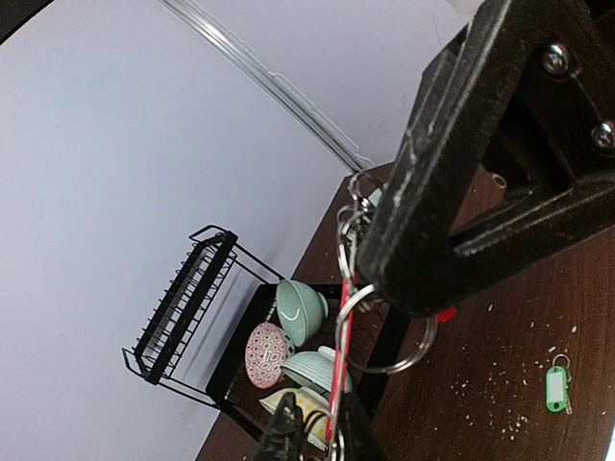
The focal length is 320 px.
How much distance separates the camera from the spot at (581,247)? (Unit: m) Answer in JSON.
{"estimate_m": 0.30}
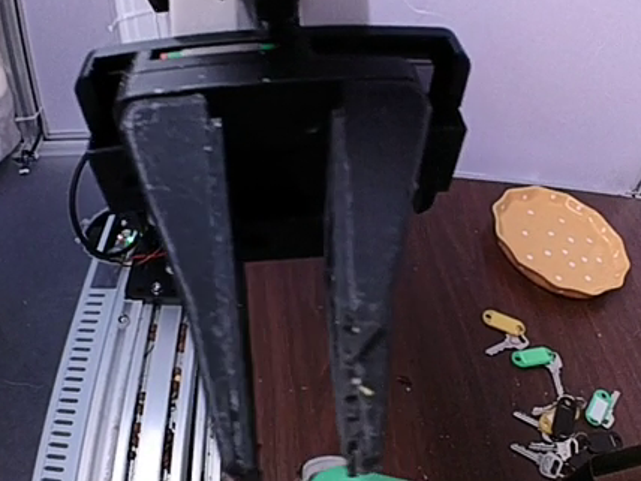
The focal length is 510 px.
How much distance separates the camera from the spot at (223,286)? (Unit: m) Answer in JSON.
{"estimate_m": 0.09}
